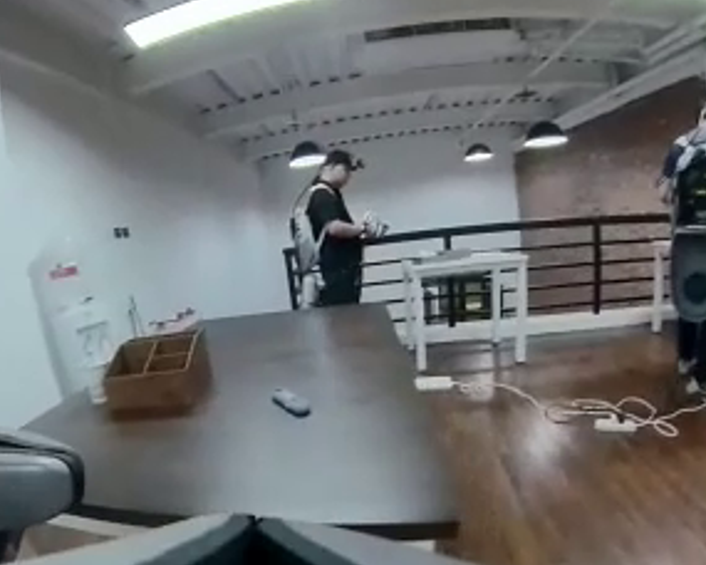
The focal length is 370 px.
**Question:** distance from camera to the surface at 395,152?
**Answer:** about 6.17 metres

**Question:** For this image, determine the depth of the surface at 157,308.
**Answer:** about 3.16 metres

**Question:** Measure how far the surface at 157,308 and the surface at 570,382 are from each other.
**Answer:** about 3.36 metres

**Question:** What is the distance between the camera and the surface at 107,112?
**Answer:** about 2.74 metres

